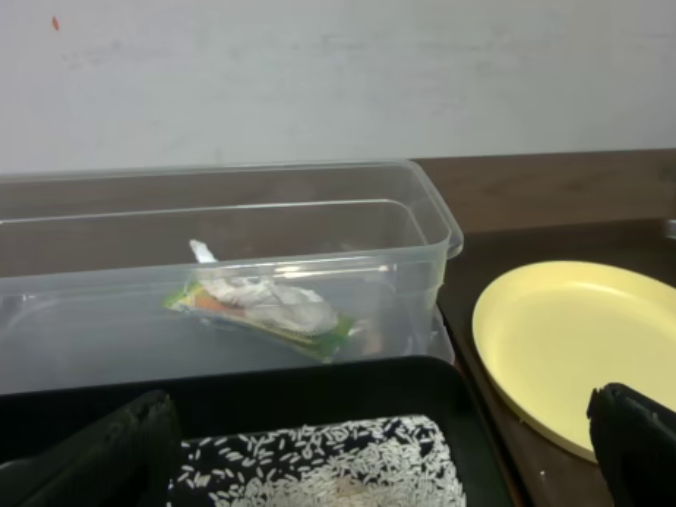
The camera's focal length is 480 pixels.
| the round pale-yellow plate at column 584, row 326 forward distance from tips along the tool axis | 219 millimetres |
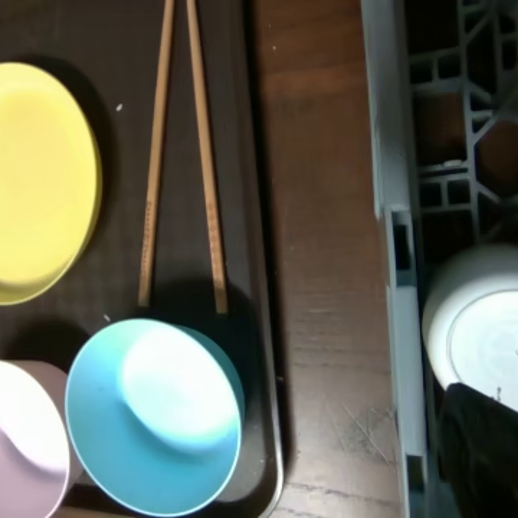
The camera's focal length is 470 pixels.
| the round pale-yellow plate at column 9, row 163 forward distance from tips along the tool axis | 300 millimetres |
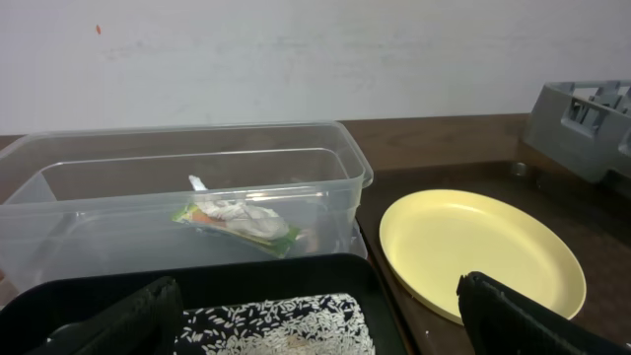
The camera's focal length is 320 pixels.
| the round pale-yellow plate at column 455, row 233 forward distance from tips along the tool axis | 219 millimetres |
